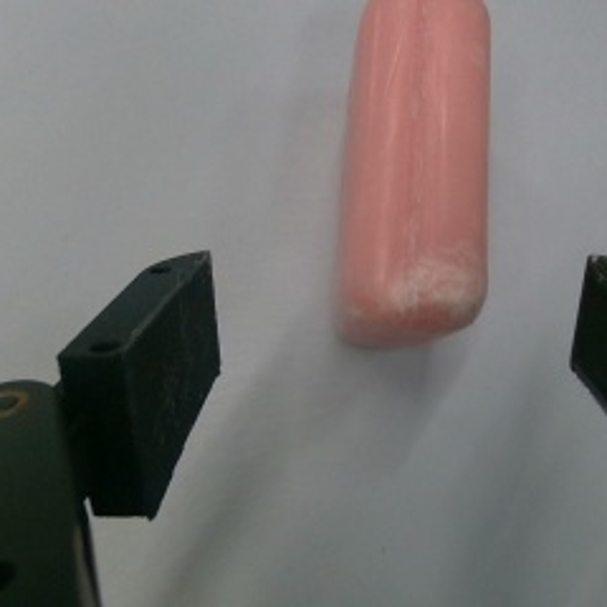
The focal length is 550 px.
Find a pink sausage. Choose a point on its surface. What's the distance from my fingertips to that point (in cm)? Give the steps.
Where the fingertips would meet: pixel (386, 280), depth ~ 10.8 cm
Pink sausage: pixel (416, 170), depth ~ 11.0 cm
Ahead = object depth - fingertip depth = 11.0 - 10.8 = 0.2 cm
Right of the fingertips ~ 0.6 cm
Down from the fingertips ~ -2.2 cm
Straight-line distance = sqrt(ahead**2 + right**2 + down**2) = sqrt(0.2**2 + 0.6**2 + (-2.2)**2) = 2.3 cm
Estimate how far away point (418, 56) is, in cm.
11.5
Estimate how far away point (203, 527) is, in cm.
14.5
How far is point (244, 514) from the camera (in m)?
0.15
